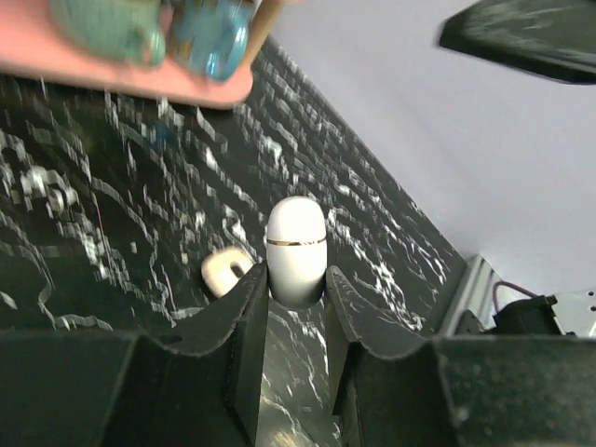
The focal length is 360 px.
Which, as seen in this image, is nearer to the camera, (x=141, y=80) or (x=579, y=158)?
(x=141, y=80)

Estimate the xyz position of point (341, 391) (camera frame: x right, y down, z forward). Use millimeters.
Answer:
(9, 37, 81)

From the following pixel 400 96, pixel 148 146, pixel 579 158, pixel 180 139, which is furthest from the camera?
pixel 400 96

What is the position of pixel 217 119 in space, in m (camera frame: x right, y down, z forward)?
(-0.117, -0.154, 0.519)

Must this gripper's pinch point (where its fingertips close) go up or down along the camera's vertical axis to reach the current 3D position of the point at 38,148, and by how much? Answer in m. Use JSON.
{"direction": "up", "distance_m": 0.093}

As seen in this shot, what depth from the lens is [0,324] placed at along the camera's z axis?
251 millimetres

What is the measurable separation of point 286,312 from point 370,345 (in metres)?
0.338

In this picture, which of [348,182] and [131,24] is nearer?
[131,24]

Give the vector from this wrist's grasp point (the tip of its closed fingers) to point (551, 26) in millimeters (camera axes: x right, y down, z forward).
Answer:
(116, -110, 13)

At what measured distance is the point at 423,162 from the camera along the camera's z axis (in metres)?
0.761

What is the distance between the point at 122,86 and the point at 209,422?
0.455 metres

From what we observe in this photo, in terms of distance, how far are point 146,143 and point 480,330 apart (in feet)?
1.875

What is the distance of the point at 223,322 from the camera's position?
8.5 cm

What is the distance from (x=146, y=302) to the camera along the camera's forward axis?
0.318m

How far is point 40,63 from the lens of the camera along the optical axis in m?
0.362

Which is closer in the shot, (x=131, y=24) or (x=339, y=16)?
(x=131, y=24)

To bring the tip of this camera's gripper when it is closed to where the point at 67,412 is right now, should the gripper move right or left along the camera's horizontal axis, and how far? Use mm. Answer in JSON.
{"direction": "left", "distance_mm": 17}

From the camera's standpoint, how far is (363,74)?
762 millimetres

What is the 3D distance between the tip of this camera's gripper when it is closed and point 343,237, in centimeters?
39.2

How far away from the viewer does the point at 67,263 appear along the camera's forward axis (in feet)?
0.978

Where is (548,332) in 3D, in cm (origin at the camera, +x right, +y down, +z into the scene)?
(29.8, 12.6, 42.8)

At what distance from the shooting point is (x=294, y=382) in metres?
0.358

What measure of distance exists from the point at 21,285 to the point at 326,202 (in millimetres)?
391

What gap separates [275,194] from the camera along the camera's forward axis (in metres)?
0.501

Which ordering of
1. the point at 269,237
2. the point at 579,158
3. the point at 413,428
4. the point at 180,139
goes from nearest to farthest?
1. the point at 413,428
2. the point at 269,237
3. the point at 180,139
4. the point at 579,158

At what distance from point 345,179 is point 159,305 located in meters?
0.404

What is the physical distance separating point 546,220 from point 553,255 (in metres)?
0.077
